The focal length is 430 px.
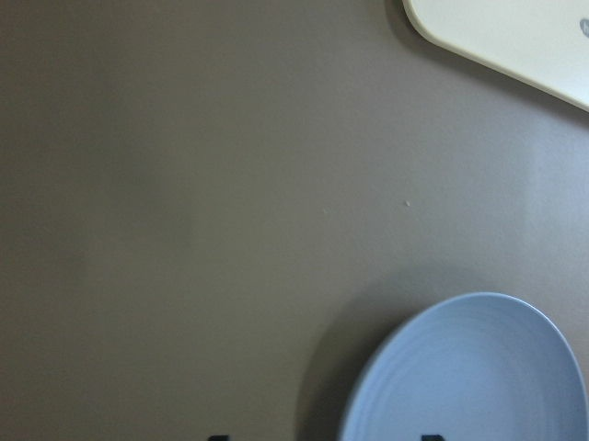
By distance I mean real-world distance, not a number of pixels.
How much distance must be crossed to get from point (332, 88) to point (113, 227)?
0.165m

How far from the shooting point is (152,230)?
0.240 metres

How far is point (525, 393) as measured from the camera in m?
0.322

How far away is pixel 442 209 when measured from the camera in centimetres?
31.8

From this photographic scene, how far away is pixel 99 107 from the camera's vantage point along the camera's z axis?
23.3 centimetres

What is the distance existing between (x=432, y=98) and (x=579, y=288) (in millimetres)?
213

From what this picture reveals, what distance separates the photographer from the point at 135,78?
9.47 inches

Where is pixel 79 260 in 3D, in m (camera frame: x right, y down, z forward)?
(-0.114, 0.020, 0.226)

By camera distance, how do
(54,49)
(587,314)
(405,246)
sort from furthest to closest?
(587,314) → (405,246) → (54,49)

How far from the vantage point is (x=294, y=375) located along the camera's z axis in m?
0.266

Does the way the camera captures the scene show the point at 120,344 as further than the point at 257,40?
No

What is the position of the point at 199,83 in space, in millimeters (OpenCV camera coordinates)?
(-57, -83, 254)

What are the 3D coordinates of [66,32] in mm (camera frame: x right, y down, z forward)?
(-123, -102, 229)

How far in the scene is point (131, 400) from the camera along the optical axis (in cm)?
23.2

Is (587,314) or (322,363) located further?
(587,314)

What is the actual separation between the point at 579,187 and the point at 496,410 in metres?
0.207

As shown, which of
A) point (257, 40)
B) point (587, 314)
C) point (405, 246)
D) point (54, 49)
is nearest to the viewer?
point (54, 49)

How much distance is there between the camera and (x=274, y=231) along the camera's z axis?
267mm

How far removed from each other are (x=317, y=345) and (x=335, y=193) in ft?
0.328

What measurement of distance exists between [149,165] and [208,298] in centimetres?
8.3

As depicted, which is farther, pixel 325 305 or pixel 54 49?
pixel 325 305

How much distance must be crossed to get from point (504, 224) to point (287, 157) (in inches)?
7.47

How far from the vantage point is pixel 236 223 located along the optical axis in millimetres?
258
